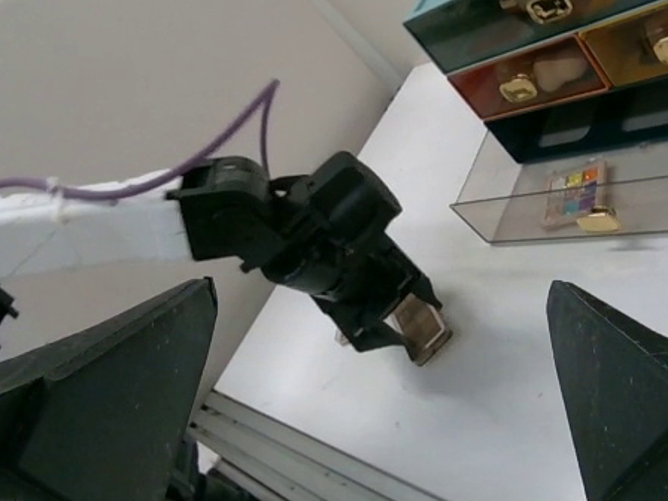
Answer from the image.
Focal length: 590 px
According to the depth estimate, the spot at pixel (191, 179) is 45.6 cm from the camera.
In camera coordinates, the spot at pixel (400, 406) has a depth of 60.8 cm.
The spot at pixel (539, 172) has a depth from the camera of 66.7 cm.
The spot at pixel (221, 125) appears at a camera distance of 98.7 cm.
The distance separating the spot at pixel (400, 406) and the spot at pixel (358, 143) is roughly 65.3 cm.
